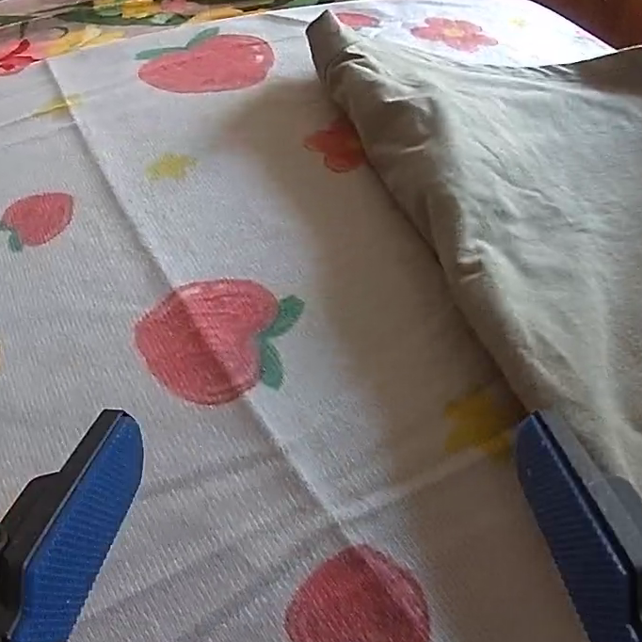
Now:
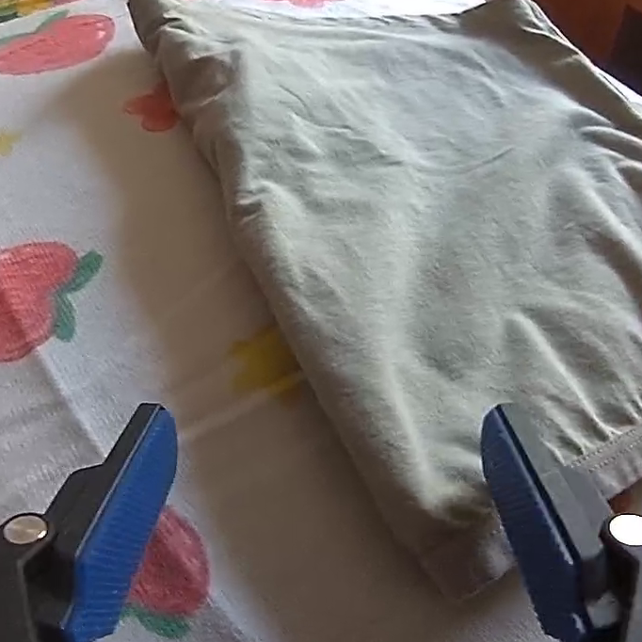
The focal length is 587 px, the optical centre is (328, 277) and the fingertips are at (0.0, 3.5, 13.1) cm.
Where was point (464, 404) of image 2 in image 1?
out of view
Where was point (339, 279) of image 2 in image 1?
[563, 344]
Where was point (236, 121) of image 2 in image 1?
[449, 177]
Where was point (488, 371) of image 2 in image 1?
out of view
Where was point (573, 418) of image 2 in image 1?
out of view
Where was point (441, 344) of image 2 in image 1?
[640, 408]
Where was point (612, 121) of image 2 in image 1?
out of view
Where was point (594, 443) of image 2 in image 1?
out of view
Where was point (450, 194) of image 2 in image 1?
[631, 260]
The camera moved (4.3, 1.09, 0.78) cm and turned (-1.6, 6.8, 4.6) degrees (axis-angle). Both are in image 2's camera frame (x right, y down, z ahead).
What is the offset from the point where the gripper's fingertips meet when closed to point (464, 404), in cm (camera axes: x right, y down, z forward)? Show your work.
Same point in image 1: out of view, so can't triangulate
Depth by eye ≈ 14.2 cm
Right of the camera ≈ 3.4 cm
Down from the camera ≈ 3.2 cm
Offset = (right, down, depth) − fingertips = (3.4, 3.2, 14.2) − (0.0, 3.5, 13.1) = (3.4, -0.3, 1.1) cm
Would the fingertips close on that exact spot? maybe
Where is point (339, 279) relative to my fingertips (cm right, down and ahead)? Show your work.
Same point in image 1: (563, 344)
Lens distortion: too large to triangulate
Depth by eye ≈ 16.1 cm
Right of the camera = (x − centre x) × depth / focal length = (339 − 328) × 16.1 / 587 = 0.3 cm
Down from the camera = (y − centre y) × depth / focal length = (279 − 277) × 16.1 / 587 = 0.1 cm
Offset = (right, down, depth) − fingertips = (0.3, 0.1, 16.1) − (0.0, 3.5, 13.1) = (0.3, -3.4, 3.0) cm
Would the fingertips close on that exact spot? no
